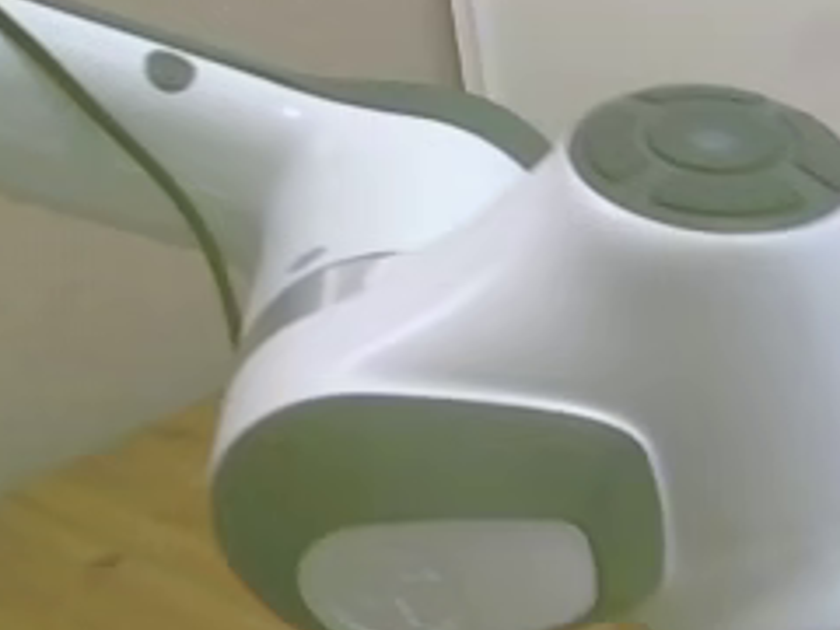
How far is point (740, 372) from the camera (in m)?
0.31
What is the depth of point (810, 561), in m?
0.34
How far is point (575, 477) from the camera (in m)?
0.31
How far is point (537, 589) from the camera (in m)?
0.32
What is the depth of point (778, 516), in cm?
33.0
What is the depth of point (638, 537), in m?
0.32
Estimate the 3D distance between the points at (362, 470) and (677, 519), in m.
0.08
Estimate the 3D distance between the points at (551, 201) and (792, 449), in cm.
8.1
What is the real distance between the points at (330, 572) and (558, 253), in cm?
9.3
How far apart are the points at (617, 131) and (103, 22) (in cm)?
16.7
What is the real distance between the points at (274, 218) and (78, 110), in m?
0.07
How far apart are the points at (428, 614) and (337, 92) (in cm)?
16.8
